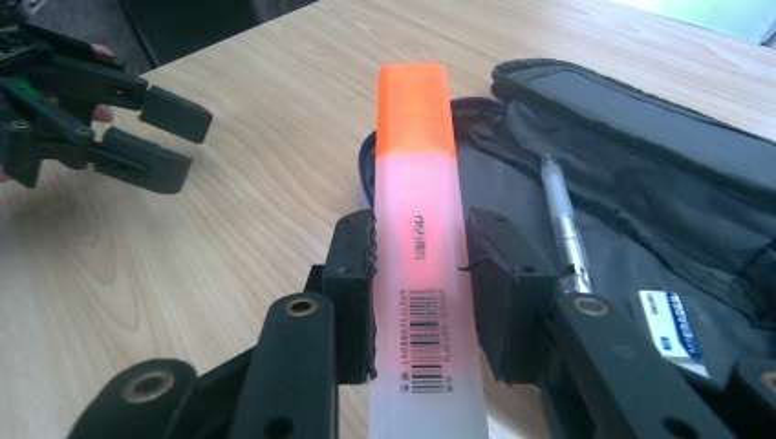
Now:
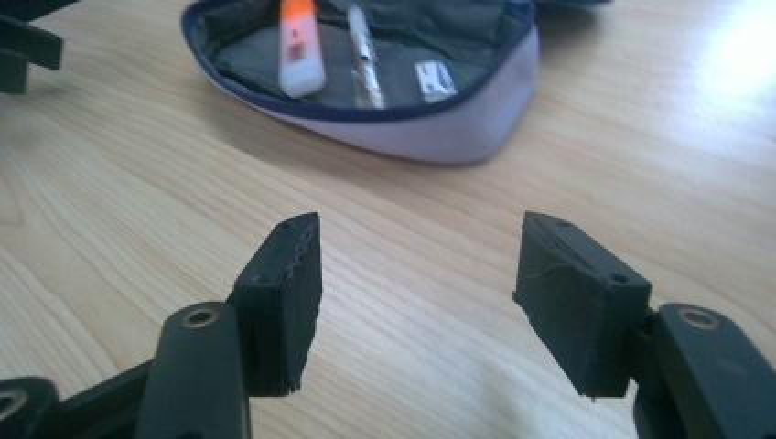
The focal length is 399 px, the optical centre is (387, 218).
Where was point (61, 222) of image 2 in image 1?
hidden
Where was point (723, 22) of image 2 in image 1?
out of view
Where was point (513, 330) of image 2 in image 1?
out of view
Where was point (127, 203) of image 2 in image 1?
hidden
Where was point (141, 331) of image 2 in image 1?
out of view
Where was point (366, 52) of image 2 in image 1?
[578, 257]
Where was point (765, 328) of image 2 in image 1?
out of view
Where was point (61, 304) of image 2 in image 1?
out of view
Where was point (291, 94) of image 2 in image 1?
hidden
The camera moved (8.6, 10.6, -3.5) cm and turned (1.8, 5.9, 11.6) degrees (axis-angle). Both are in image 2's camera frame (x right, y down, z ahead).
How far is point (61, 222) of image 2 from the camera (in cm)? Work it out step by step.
In image 1: hidden, so can't triangulate
Depth by eye ~ 20.7 cm
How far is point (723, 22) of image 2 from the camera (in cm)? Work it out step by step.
In image 1: out of view, so can't triangulate
Depth by eye ~ 25.3 cm
